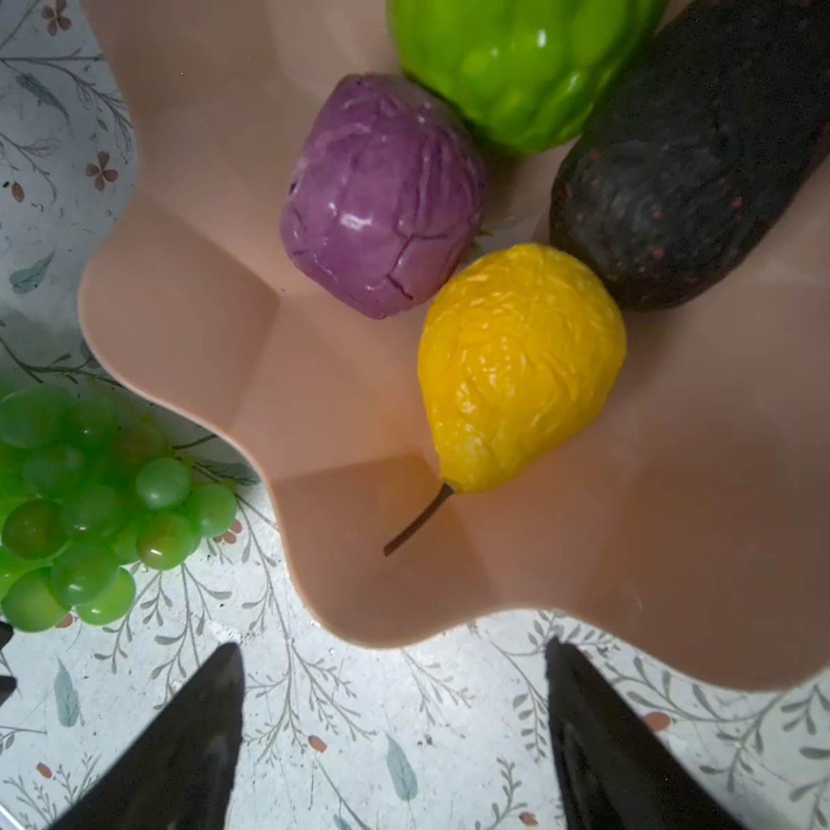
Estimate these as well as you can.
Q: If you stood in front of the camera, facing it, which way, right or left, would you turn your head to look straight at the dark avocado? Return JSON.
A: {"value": "left"}
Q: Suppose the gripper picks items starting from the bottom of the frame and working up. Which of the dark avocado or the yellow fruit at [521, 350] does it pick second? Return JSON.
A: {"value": "the dark avocado"}
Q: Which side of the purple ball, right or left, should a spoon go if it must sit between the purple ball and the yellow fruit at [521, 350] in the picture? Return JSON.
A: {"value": "right"}
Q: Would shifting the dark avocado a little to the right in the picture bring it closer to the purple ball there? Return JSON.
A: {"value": "no"}
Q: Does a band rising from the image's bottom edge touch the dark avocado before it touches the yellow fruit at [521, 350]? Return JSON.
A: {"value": "no"}
